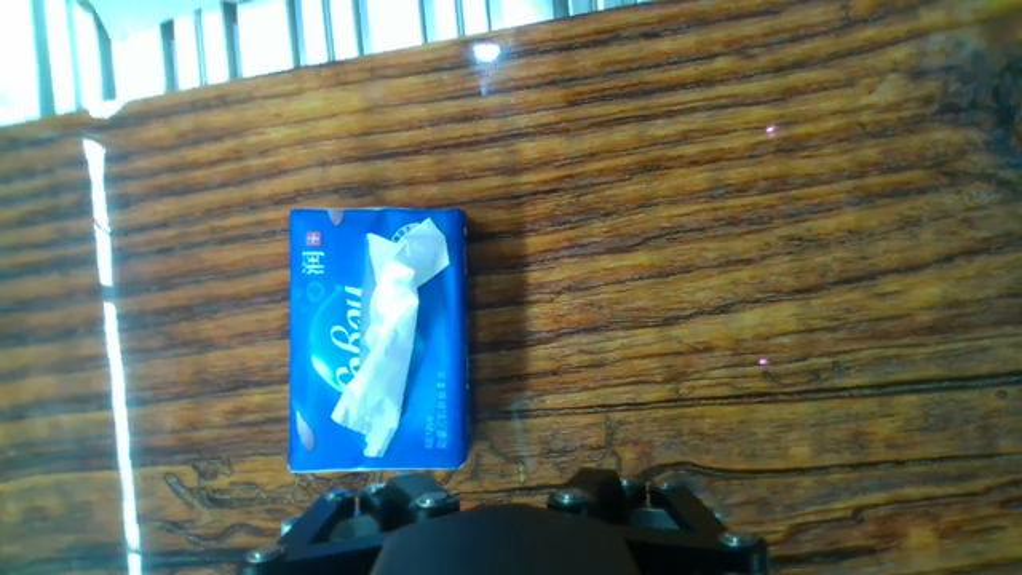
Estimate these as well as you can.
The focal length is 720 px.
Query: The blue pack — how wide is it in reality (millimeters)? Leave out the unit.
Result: 93
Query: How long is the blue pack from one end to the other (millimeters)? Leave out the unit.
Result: 139
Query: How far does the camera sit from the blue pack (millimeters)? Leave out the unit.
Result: 372
